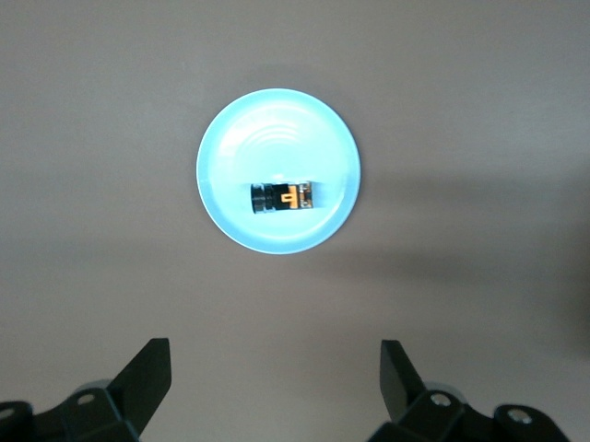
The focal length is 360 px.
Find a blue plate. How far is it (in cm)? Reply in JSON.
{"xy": [276, 124], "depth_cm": 40.1}
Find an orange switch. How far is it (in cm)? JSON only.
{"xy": [281, 198], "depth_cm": 38.9}
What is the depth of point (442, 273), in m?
0.429
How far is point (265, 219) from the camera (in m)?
0.426
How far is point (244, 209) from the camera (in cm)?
42.5
